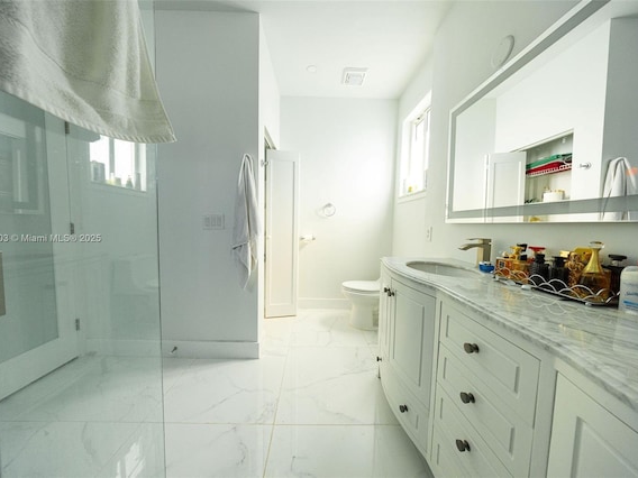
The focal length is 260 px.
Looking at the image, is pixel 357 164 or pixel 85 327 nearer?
pixel 85 327

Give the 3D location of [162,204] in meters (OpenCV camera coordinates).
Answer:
(-1.18, -0.26, 1.98)

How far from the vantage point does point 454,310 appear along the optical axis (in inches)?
35.7

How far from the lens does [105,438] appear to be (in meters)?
1.07

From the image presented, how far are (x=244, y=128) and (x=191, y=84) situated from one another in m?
0.49

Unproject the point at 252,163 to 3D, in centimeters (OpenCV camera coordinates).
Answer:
(-50, -57, 199)

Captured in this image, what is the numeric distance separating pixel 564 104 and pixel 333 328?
2304mm

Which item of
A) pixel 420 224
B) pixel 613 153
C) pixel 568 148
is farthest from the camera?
pixel 420 224

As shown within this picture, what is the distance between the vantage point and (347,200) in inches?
123

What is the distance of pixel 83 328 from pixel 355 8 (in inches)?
95.4

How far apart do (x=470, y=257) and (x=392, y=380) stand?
0.88m

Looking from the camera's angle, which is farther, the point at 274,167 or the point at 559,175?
the point at 274,167

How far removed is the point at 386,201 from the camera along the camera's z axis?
3148 millimetres

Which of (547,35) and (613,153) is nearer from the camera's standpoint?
(613,153)

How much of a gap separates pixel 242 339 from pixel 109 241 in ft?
4.00

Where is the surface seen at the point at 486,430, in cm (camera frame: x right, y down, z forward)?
(46, 53, 73)

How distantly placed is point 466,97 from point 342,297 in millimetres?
2314

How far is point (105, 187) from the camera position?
1.13 meters

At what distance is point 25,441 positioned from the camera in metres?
0.85

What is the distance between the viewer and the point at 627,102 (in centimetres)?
79

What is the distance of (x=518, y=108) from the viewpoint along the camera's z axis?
1234 mm

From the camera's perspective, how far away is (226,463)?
3.80 ft

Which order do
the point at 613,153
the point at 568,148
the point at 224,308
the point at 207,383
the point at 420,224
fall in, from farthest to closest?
the point at 420,224
the point at 224,308
the point at 207,383
the point at 568,148
the point at 613,153
